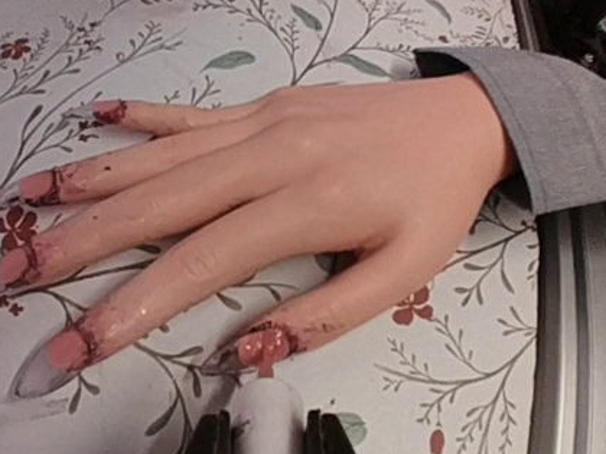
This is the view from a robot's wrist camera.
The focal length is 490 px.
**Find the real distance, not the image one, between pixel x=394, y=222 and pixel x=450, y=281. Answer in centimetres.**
About 4 cm.

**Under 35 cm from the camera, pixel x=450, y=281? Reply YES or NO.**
YES.

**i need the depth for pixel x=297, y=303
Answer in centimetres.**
About 14 cm.

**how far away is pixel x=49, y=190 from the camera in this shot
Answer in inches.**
About 5 in.

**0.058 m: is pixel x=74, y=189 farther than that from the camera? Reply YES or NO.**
YES.

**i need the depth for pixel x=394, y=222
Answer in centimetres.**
About 15 cm.

